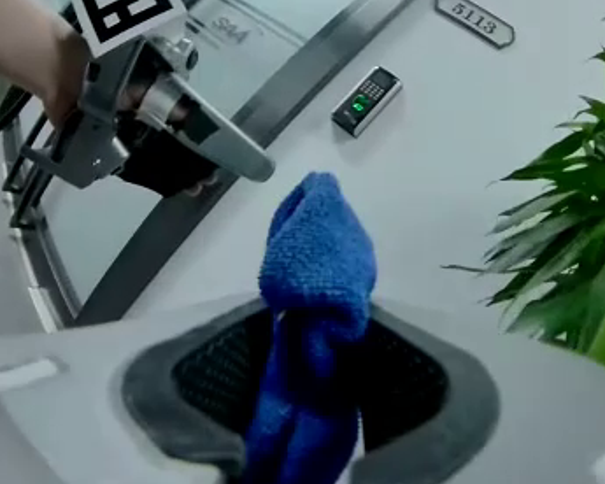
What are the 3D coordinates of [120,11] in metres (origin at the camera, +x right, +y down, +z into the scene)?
(-0.115, -0.128, 0.102)

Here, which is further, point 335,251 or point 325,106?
point 325,106

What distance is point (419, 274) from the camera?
0.568 metres

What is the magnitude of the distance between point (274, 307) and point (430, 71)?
0.717 m

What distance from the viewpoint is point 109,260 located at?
840 mm

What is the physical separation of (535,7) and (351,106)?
72.6 centimetres

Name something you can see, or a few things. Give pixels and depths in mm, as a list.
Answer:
- cloth [313,313]: 90 mm

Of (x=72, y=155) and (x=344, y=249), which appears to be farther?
(x=72, y=155)

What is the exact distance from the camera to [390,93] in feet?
1.773

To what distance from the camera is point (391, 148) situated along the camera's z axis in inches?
22.51

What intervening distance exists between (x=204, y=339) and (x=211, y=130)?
137mm

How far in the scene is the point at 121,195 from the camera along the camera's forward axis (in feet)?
2.676

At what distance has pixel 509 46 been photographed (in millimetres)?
474

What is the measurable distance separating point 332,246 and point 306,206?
0.019 metres

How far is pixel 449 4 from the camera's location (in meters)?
0.502

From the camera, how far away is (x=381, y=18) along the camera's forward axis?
0.538 m

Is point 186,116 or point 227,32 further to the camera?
point 227,32

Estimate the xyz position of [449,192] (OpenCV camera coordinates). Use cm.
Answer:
(33.5, -10.1, 54.6)
